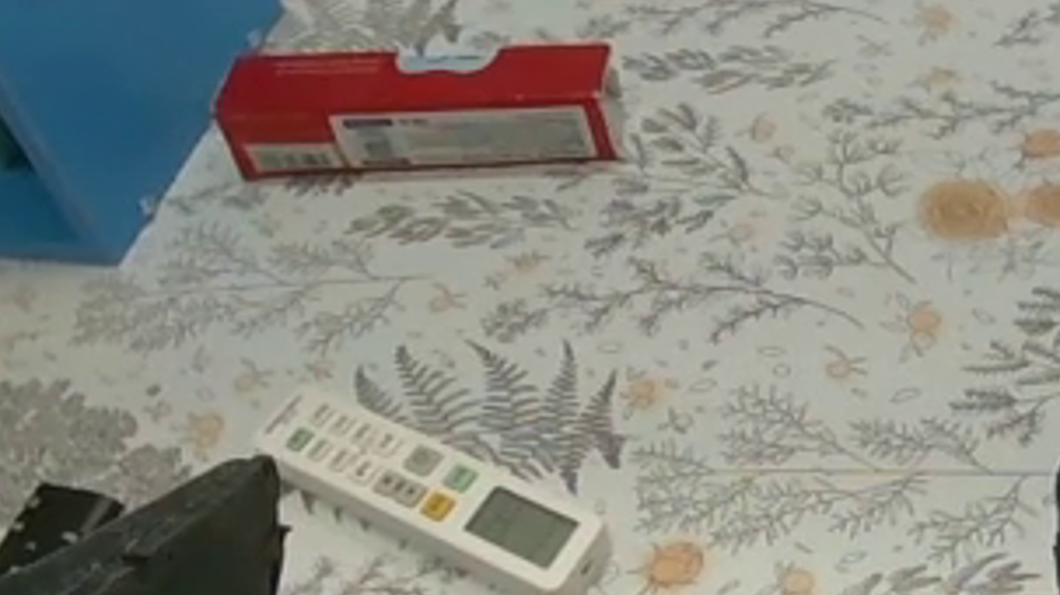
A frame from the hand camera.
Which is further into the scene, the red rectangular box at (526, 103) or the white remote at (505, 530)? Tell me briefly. I think the red rectangular box.
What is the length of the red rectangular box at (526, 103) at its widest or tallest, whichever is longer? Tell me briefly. 18.8 centimeters or so.
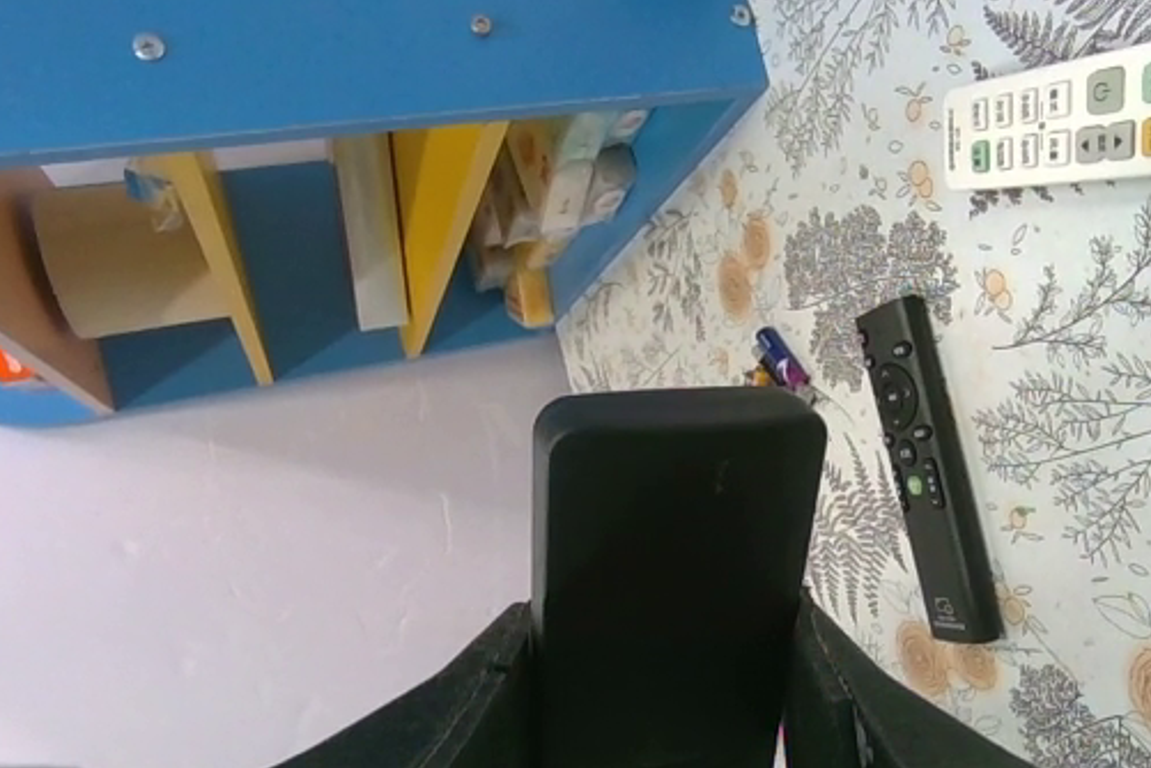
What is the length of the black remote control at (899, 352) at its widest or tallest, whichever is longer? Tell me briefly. 14.9 centimeters or so.
